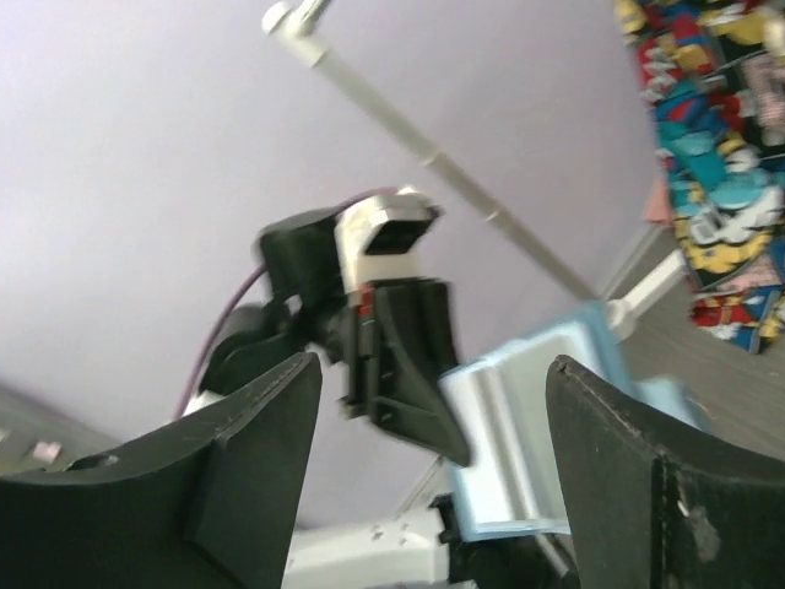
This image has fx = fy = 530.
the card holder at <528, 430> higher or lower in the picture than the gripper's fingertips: Lower.
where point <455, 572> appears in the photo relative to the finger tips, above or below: Below.
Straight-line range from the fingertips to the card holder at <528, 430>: 153 mm.
